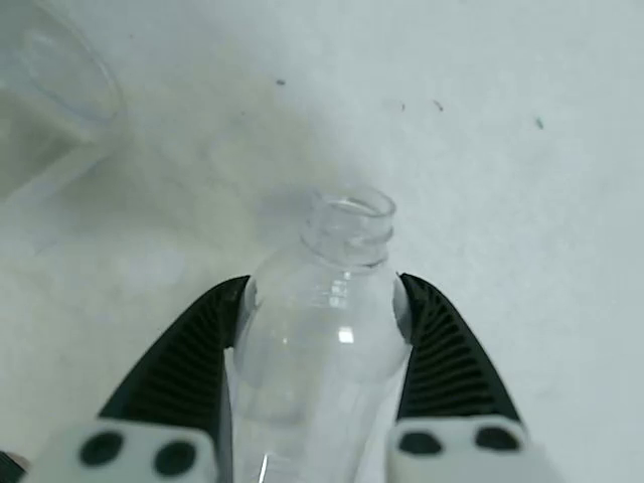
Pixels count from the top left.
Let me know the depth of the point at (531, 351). 15.8 cm
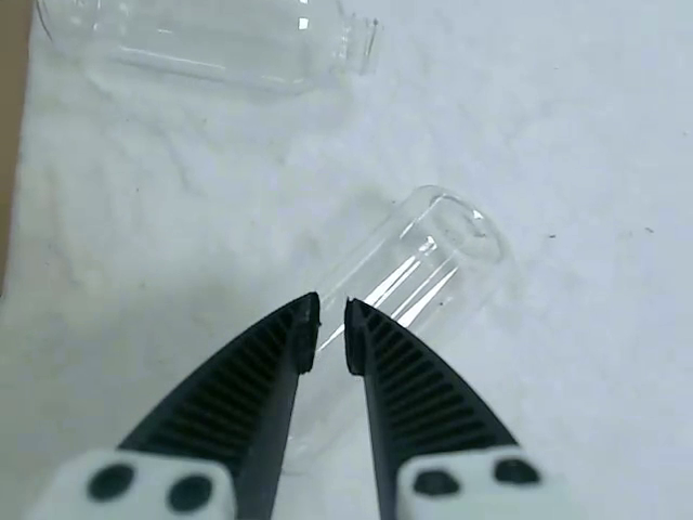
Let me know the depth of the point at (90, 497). 7.0 cm
